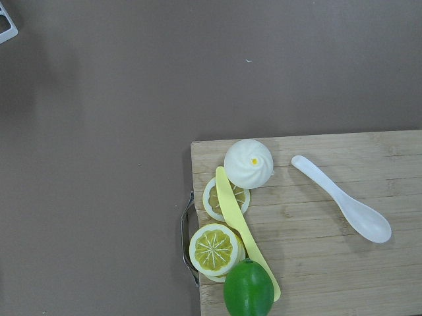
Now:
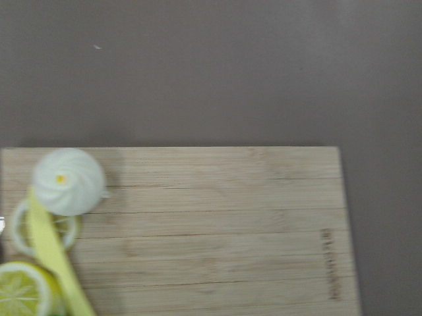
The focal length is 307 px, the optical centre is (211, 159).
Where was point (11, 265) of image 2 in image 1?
[210, 226]
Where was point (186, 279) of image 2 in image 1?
[328, 233]
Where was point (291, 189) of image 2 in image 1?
[399, 164]
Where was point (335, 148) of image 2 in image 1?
out of view
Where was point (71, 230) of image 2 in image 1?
[246, 200]
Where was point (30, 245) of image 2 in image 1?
[216, 212]
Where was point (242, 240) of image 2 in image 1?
[366, 203]
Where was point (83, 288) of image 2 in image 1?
[255, 241]
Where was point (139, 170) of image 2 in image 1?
[289, 152]
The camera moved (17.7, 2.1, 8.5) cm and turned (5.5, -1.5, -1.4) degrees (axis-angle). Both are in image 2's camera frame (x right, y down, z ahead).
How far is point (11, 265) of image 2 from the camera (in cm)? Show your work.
Match in image 1: (210, 226)
Lens distortion: small
Corrected for the turn = (210, 226) rotated by (-5.5, 1.5, 1.4) degrees = (216, 258)
Parallax in x = 216 - 11 = 205 px
Pixels from centre = 216 - 211 = 5 px
Depth = (focal length · move right - pixels from centre · move ahead) / parallax = (307 · 17.7 - 5 · 8.5) / 205 = (5433.9 - 42.5) / 205 = 5391.4 / 205 = 26.3 cm
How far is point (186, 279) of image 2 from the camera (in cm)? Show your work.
Match in image 1: (328, 233)
Lens distortion: small
Corrected for the turn = (328, 233) rotated by (-5.5, 1.5, 1.4) degrees = (339, 269)
Parallax in x = 339 - 186 = 153 px
Pixels from centre = 339 - 211 = 128 px
Depth = (focal length · move right - pixels from centre · move ahead) / parallax = (307 · 17.7 - 128 · 8.5) / 153 = (5433.9 - 1088) / 153 = 4345.9 / 153 = 28.4 cm
